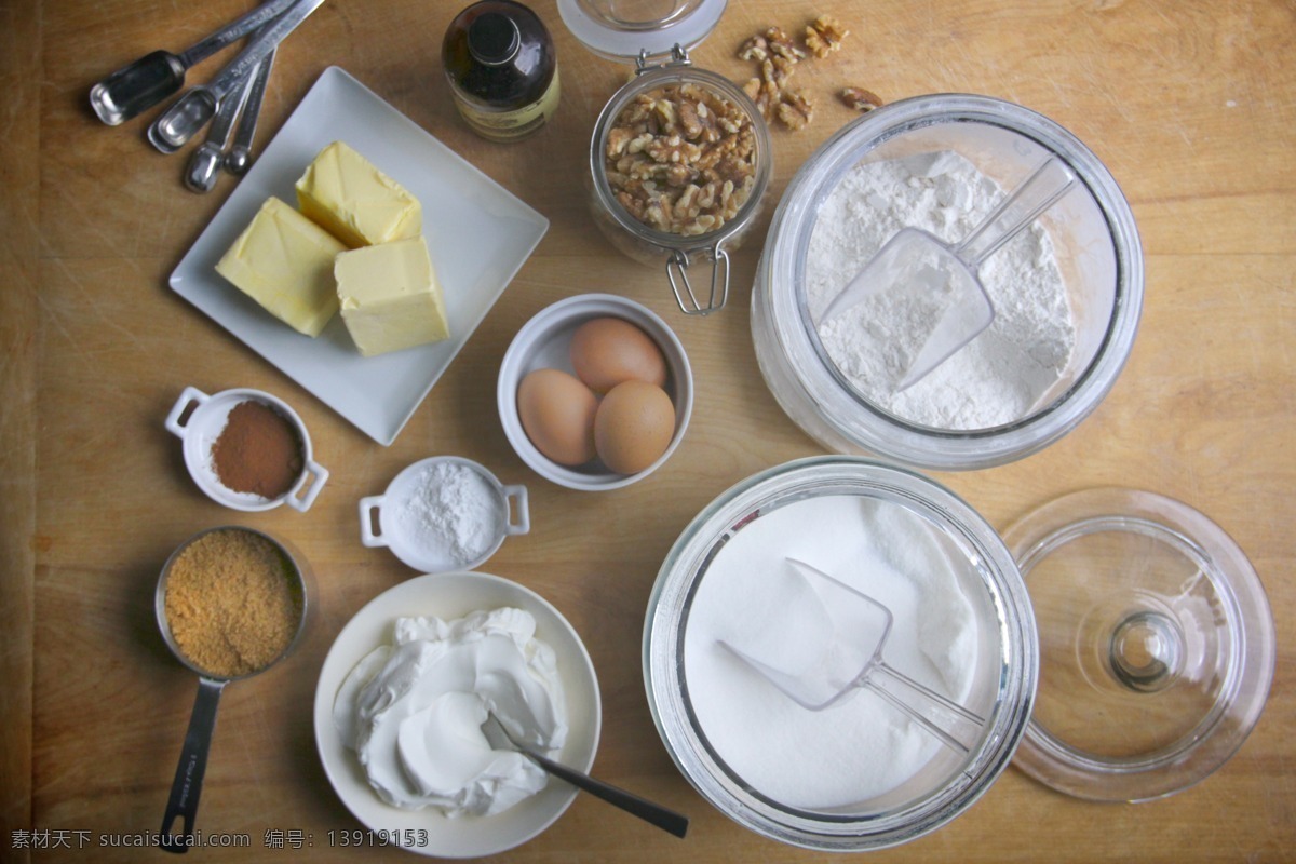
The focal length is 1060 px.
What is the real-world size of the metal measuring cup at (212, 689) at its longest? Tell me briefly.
Maybe 7.2 inches.
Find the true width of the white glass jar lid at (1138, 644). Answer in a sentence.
I'd estimate 7.3 inches.
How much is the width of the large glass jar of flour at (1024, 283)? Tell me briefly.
Around 7.9 inches, I'd say.
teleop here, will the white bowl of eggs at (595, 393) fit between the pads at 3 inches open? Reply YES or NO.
NO.
